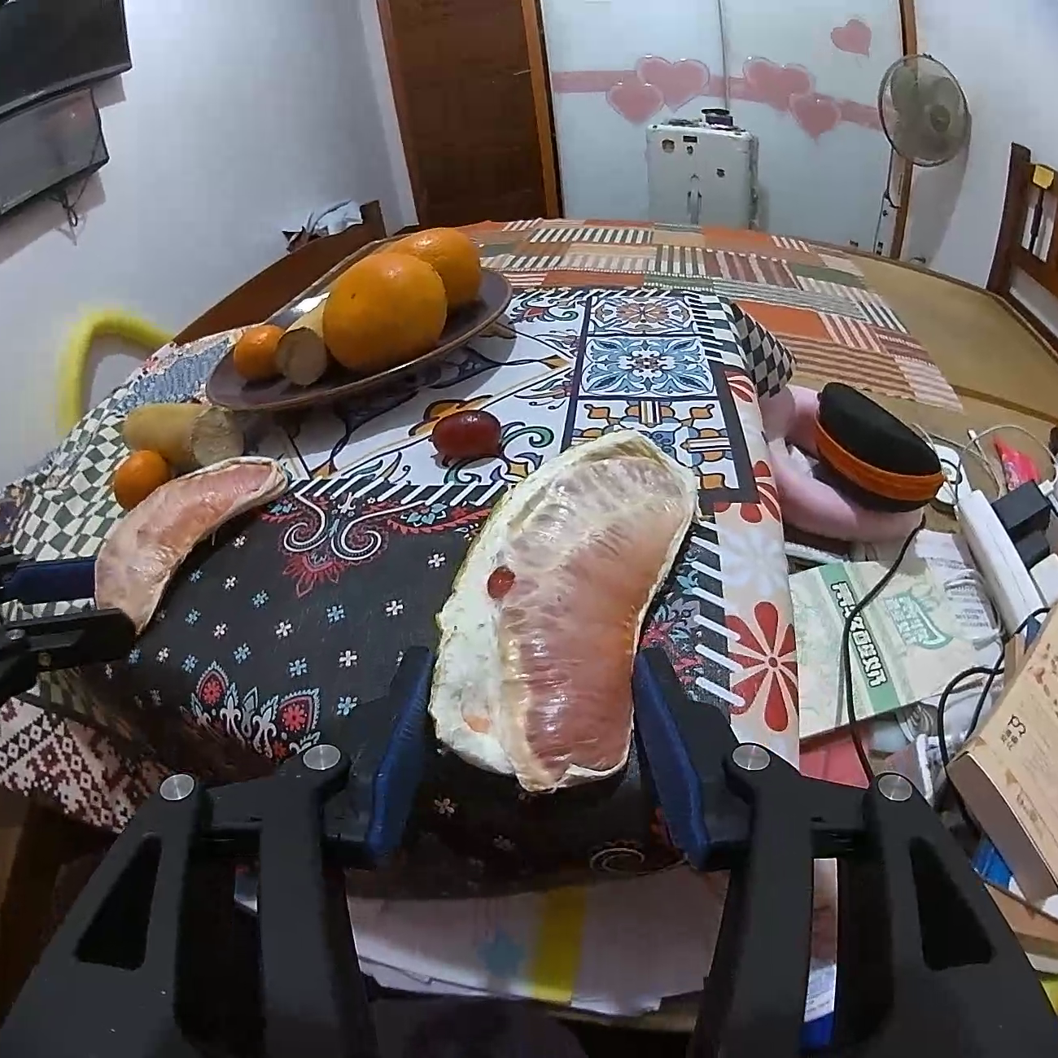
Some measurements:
- What is the position of the peeled pomelo wedge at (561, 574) expressed in the camera frame? Axes: x right, y forward, z up. Answer in cm.
= [0.8, 12.8, -0.9]
